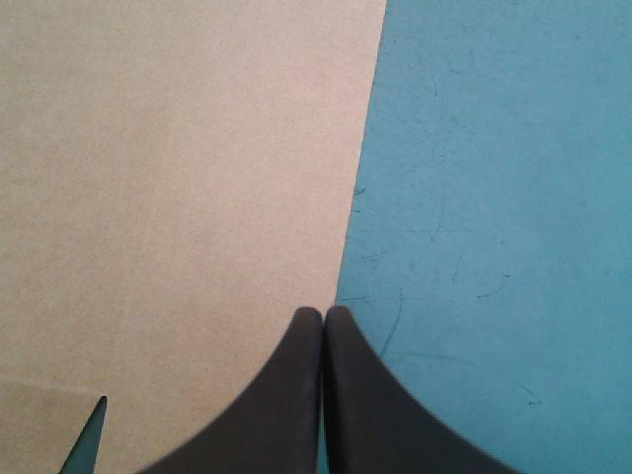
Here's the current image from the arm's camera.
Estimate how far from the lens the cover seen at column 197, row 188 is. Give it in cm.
25.1

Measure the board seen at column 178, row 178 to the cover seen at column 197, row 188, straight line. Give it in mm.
11

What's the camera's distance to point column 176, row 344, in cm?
23.4

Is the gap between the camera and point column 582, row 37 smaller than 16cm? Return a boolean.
false

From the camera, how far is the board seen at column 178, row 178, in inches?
9.9

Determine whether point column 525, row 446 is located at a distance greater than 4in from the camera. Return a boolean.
true

